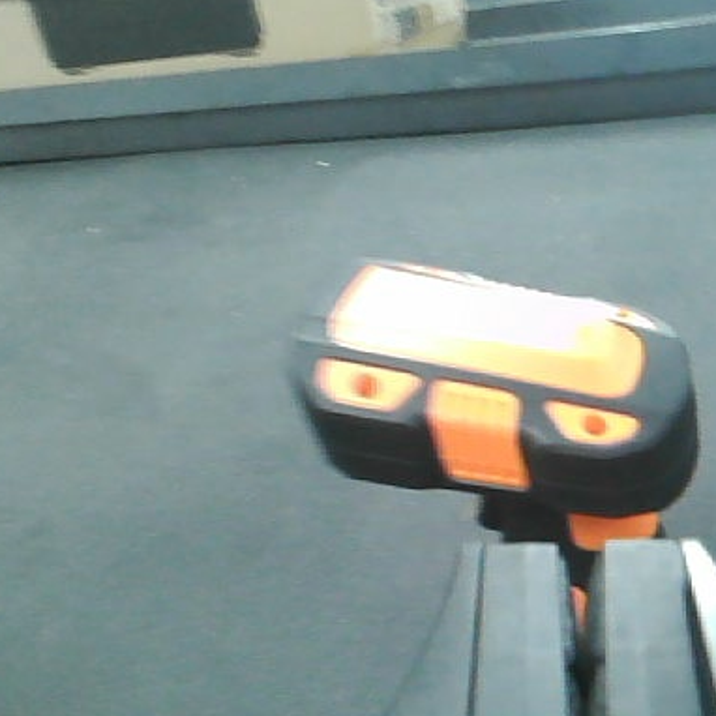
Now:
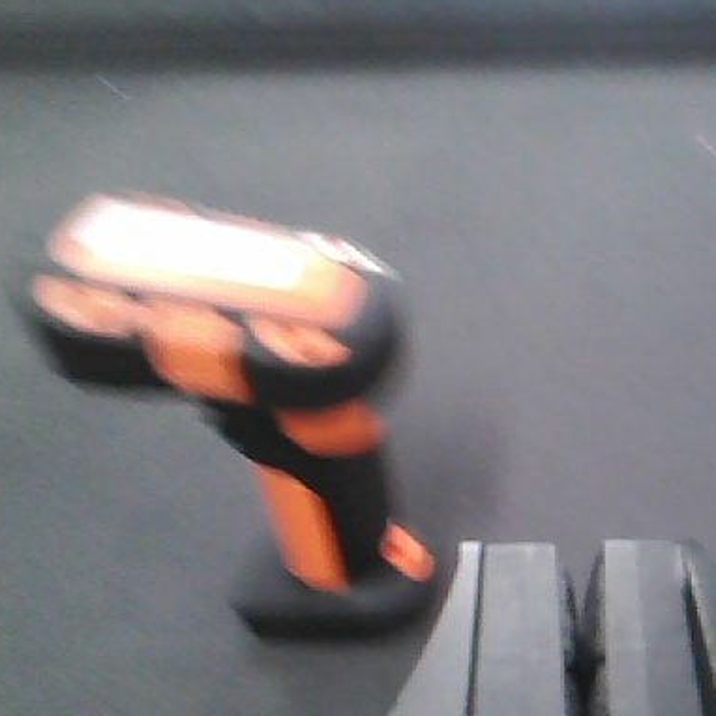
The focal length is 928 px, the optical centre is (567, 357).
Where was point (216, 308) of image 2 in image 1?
[492, 382]
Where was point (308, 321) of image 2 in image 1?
[594, 394]
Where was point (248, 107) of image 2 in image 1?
[445, 171]
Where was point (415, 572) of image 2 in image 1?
hidden
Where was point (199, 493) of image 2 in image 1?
[426, 580]
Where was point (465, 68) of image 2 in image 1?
[661, 119]
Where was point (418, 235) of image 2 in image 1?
[632, 293]
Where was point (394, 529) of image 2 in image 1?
hidden
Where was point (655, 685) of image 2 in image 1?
moved
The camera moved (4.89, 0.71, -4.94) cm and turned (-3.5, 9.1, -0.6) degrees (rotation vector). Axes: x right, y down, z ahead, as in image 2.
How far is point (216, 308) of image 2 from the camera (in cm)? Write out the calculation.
In image 1: (492, 382)
Lens distortion: small
Without the rotation = (492, 382) rotated by (3.5, -9.1, 0.6) degrees = (340, 323)
Parallax in x = 340 - 216 = 124 px
Pixels from centre = 340 - 567 = -227 px
Depth = (focal length * move right - pixels from centre * move ahead) / parallax = (928 * 4.89 - (-227) * (-4.94)) / 124 = (4537.92 - 1121.38) / 124 = 3416.54 / 124 = 27.6 cm
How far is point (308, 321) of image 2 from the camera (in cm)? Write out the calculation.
In image 1: (594, 394)
Lens distortion: small
Without the rotation = (594, 394) rotated by (3.5, -9.1, 0.6) degrees = (446, 337)
Parallax in x = 446 - 308 = 138 px
Pixels from centre = 446 - 567 = -121 px
Depth = (focal length * move right - pixels from centre * move ahead) / parallax = (928 * 4.89 - (-121) * (-4.94)) / 138 = (4537.92 - 597.74) / 138 = 3940.18 / 138 = 28.6 cm
